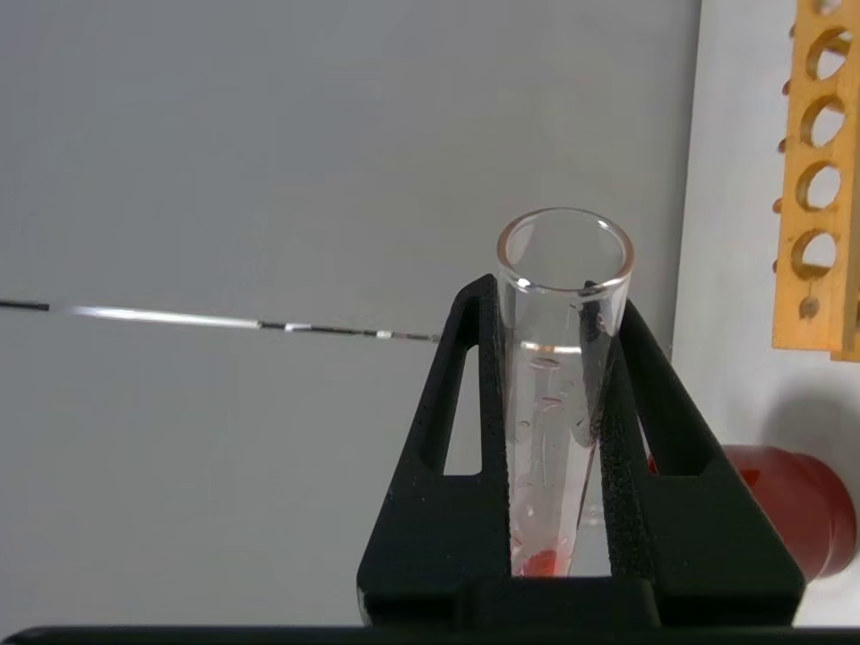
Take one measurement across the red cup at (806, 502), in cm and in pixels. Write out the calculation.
Actual size ≈ 7.2 cm
Opposite edges: (771, 447), (847, 566)
Size in the image = √((847 - 771)² + (566 - 447)²) = 141 px
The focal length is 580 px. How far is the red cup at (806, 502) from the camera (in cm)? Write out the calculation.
Depth = focal length × actual size / size in the image = 580 × 7.2 / 141 = 29.6 cm
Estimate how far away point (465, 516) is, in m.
0.07
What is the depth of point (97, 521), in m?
0.34
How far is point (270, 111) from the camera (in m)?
0.37
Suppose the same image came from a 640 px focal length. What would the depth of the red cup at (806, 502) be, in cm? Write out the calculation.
Depth = focal length × actual size / size in the image = 640 × 7.2 / 141 = 32.7 cm
